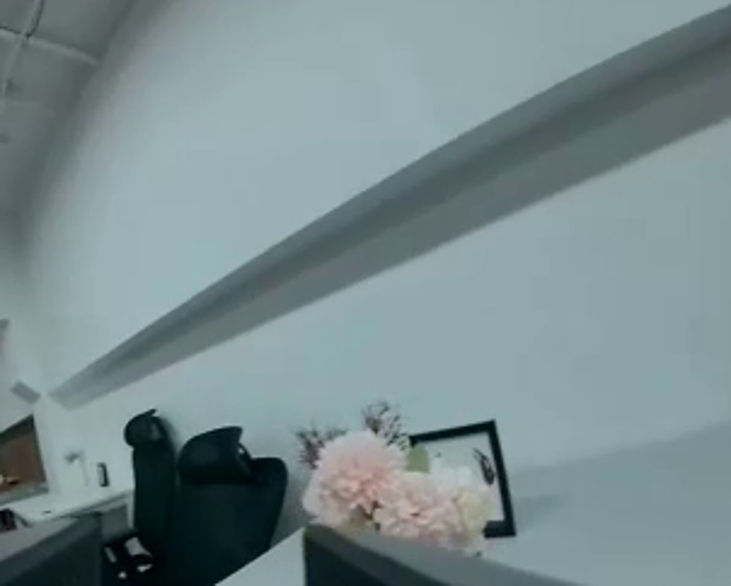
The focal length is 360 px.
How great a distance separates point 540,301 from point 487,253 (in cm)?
16.3

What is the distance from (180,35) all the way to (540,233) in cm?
145.1

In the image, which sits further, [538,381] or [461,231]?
[461,231]

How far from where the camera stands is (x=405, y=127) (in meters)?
0.869

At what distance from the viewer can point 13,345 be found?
1.745 metres

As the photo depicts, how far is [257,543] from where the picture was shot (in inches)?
31.88

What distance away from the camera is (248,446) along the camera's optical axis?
1188mm

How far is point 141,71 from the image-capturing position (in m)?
1.339

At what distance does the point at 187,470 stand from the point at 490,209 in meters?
1.182

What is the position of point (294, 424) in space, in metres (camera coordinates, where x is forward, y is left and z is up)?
(1.117, 0.210, -0.421)

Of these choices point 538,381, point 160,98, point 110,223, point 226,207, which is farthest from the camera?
point 110,223

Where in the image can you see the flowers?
(400, 485)

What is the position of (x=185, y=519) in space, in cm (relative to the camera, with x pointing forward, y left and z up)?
(97.0, 55.0, -76.3)

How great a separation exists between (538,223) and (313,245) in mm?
596

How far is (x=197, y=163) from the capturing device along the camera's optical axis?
3.813 feet

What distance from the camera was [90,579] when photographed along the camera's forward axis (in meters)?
0.053

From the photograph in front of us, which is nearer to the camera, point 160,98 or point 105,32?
point 160,98

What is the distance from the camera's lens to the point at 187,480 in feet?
3.391
